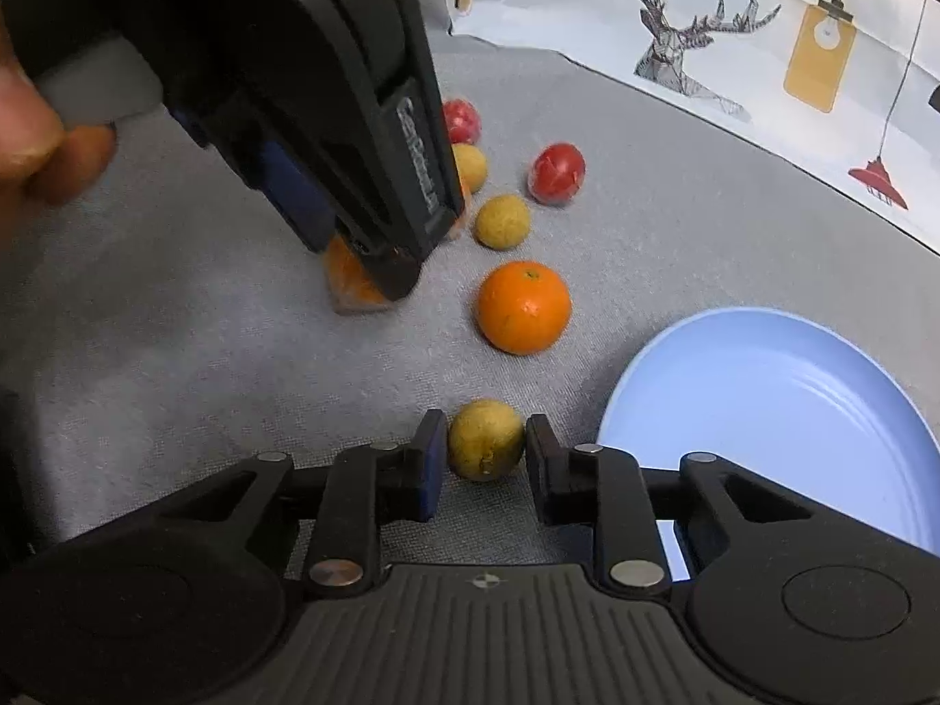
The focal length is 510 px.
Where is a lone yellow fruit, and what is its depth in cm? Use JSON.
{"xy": [486, 441], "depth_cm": 13.9}
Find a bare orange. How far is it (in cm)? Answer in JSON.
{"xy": [524, 308], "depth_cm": 19.2}
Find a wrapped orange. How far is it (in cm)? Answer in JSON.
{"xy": [349, 283], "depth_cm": 19.0}
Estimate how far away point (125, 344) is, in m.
0.174
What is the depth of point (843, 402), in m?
0.202
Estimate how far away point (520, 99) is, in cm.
35.1
